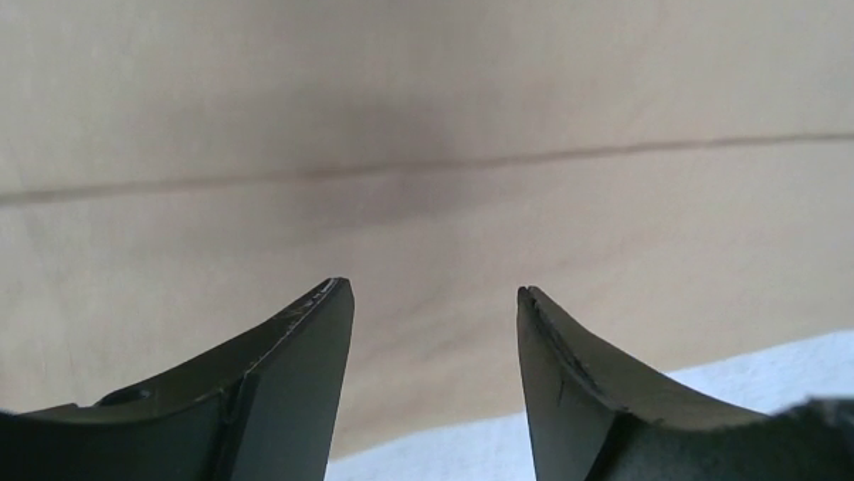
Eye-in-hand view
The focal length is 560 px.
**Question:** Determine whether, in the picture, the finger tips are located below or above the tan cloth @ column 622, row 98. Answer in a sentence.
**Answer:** In the picture, the finger tips are below the tan cloth @ column 622, row 98.

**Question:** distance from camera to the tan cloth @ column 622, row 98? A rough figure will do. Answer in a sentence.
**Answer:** The range from the camera to the tan cloth is 8 inches.

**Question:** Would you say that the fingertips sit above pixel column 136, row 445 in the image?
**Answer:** Yes.

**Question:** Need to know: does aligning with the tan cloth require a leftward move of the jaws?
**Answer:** no

